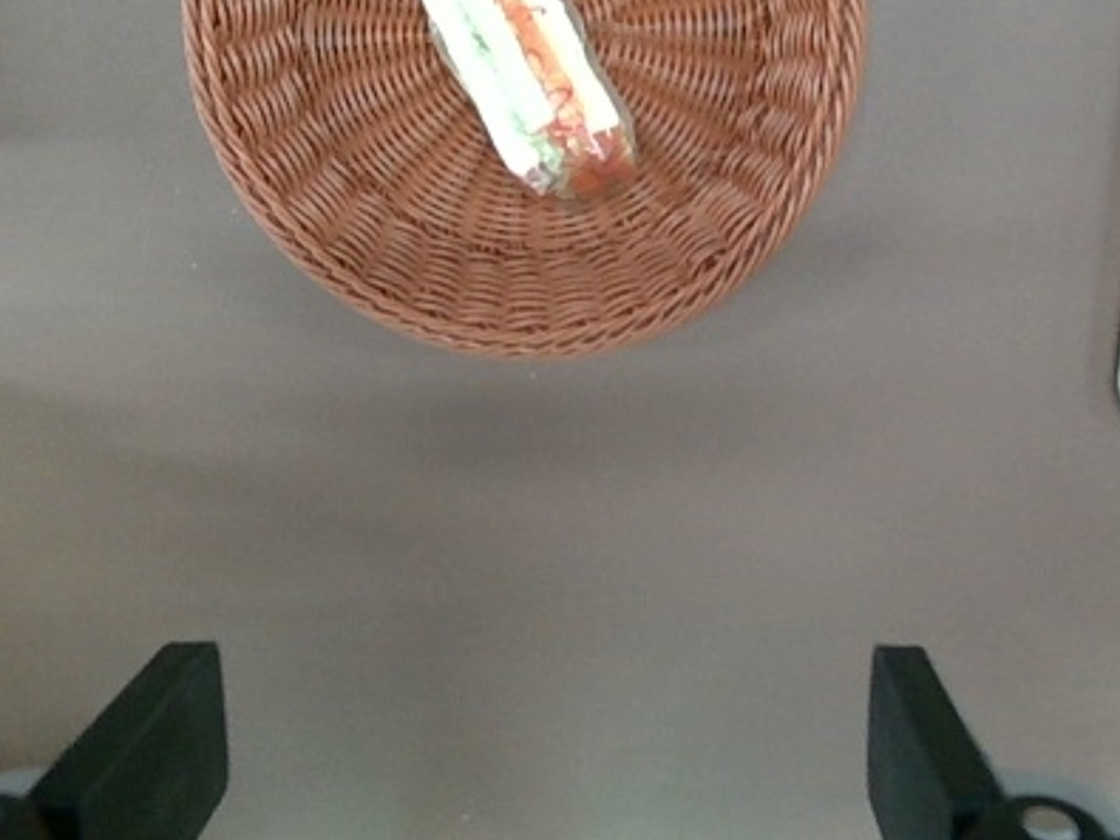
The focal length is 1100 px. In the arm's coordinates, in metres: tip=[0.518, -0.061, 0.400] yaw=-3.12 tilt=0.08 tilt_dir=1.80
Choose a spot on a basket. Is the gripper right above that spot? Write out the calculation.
Basket: pixel (293, 157)
Where the gripper would land: (593, 223)
Error right in the image: about -0.137 m
Error up in the image: about 0.036 m
Image right, in the arm's axes = (cos(yaw), sin(yaw)) = (cos(-3.12), sin(-3.12)) = (-1.000, -0.022)
Image up, in the arm's axes = (-sin(yaw), cos(yaw)) = (0.022, -1.000)
Move = error right * image right + error up * image up = -0.137 * (-1.000, -0.022) + 0.036 * (0.022, -1.000) = (0.138, -0.033) m
Goal = tip + move = (0.518, -0.061) + (0.138, -0.033) = (0.656, -0.094) m
Length of the move = sqrt(0.138^2 + (-0.033)^2) = 0.142 m
Lined up (within 0.02 m)? 0.142 >= 0.02, so no
